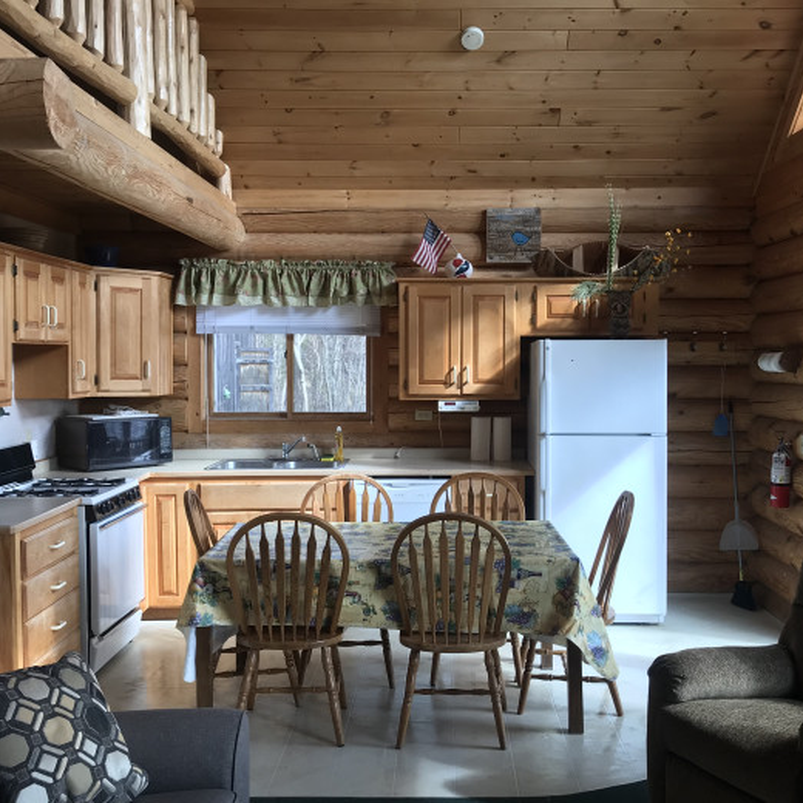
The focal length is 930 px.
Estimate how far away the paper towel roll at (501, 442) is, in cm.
598.4
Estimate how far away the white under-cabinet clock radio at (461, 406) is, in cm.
599.6
